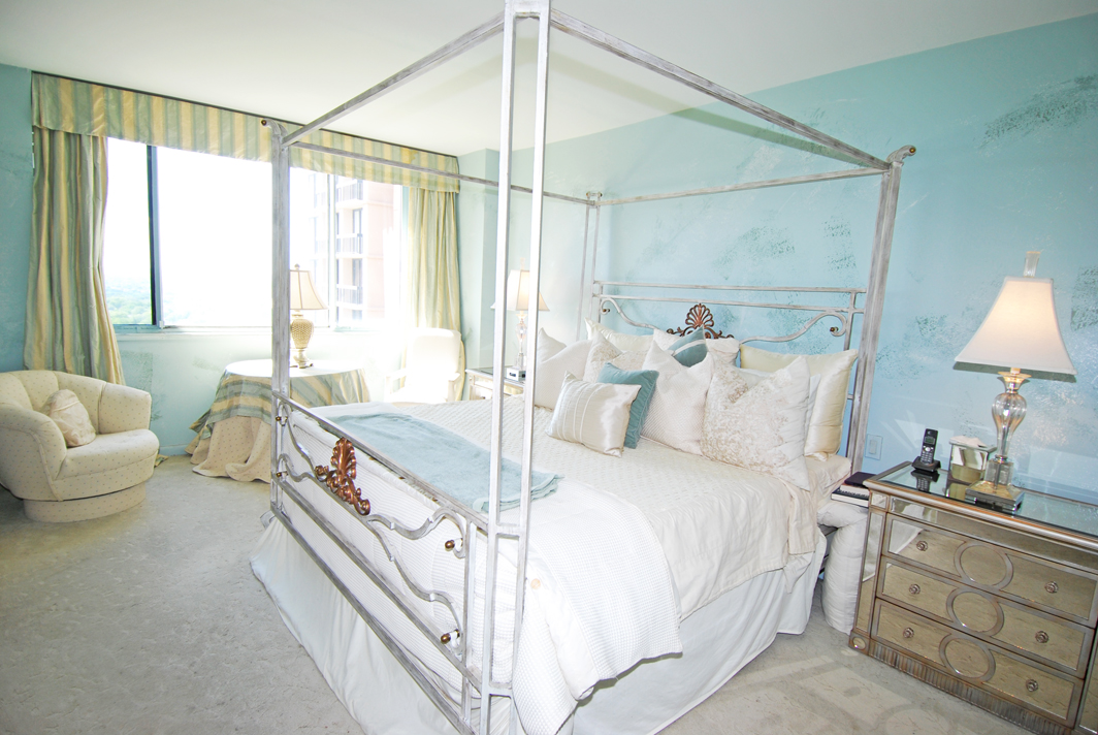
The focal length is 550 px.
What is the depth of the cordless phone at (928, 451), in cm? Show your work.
Opposite edges: (937, 430), (920, 472)
True span parallel to the image plane ≈ 20.9 cm
Span in the image = √((937 - 920)² + (472 - 430)²) = 45 px
Distance from the camera = focal length × true span / span in the image = 550 × 20.9 / 45 = 255.4 cm
